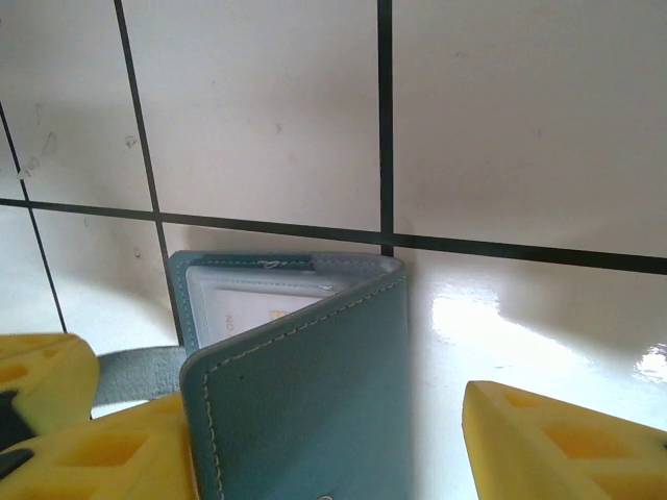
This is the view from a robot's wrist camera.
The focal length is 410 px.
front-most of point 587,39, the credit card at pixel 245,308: Point 587,39.
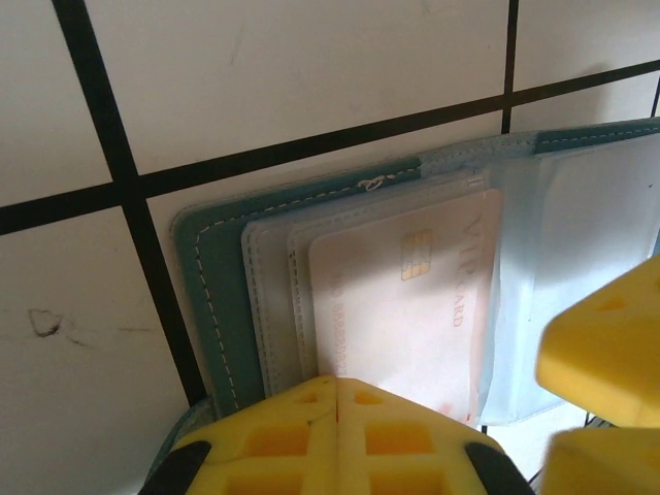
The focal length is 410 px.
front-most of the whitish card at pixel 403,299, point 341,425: Point 341,425.
